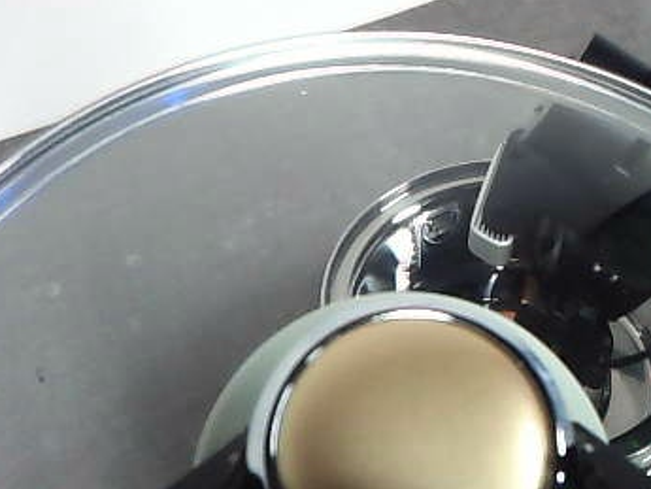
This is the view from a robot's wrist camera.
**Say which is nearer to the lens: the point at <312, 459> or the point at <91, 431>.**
the point at <312, 459>

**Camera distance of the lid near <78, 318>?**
about 66.4 centimetres

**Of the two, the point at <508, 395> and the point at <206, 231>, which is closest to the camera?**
the point at <508, 395>

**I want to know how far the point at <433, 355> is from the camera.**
about 11.5 centimetres

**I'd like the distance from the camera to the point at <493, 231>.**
about 33.5 centimetres

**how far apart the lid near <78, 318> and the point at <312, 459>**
about 58.6 centimetres

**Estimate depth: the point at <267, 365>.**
about 13.1 centimetres

